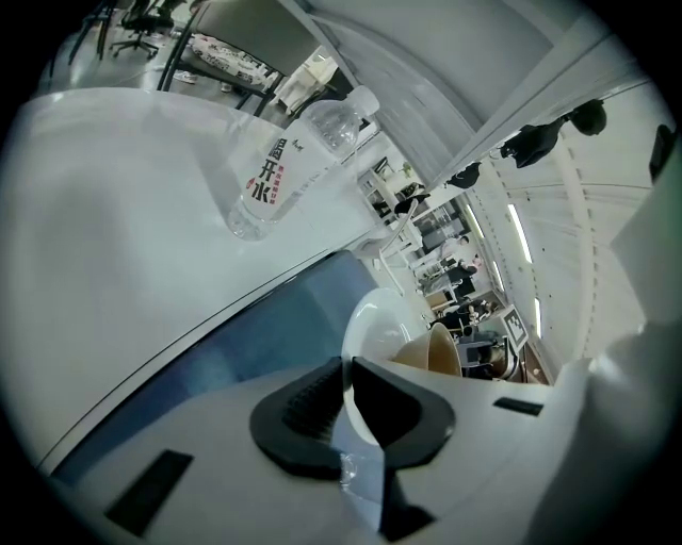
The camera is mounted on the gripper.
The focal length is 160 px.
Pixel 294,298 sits 23 centimeters from the camera.
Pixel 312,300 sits 25 centimeters from the camera.
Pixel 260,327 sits 17 centimeters from the camera.
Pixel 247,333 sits 16 centimeters from the camera.
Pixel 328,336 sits 24 centimeters from the camera.
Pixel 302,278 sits 26 centimeters from the camera.
